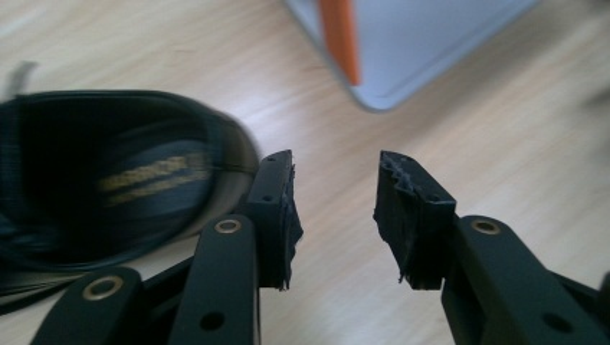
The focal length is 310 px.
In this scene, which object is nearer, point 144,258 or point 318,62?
point 144,258

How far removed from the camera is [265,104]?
9.46 inches

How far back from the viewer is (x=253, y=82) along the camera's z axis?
241 millimetres

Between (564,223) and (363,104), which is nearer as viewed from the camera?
(363,104)

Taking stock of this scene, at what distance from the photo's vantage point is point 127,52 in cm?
22.9

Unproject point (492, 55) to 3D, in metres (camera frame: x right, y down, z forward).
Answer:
(0.170, -0.106, 0.280)

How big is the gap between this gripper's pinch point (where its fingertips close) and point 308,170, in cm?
13.0

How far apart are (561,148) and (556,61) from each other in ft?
0.275

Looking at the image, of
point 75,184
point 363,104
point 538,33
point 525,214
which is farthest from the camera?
point 538,33

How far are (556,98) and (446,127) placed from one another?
4.63 inches

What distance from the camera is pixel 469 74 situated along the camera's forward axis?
274 millimetres

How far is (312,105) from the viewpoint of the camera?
0.247 meters

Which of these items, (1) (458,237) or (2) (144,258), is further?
(2) (144,258)

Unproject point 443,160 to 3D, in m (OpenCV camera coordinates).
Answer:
(0.116, -0.010, 0.261)

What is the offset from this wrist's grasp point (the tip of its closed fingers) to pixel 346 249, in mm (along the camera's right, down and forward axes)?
(21, 57, 128)

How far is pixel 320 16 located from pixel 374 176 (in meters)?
0.126

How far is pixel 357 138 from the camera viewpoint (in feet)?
0.821

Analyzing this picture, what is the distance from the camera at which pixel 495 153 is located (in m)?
0.270

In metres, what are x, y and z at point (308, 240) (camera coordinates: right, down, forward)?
(0.003, 0.051, 0.235)

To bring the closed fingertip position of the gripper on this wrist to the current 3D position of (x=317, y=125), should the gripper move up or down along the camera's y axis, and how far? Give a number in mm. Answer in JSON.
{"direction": "up", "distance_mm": 39}

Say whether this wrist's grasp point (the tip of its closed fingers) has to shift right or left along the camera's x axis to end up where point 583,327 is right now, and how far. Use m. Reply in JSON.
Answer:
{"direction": "right", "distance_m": 0.032}

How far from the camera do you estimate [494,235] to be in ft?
0.227

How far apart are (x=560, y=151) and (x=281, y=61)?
26.2cm

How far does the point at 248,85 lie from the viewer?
24.0 centimetres

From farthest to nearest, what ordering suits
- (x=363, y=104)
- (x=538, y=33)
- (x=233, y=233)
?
(x=538, y=33) > (x=363, y=104) > (x=233, y=233)

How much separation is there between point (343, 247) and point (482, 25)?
9.00 inches
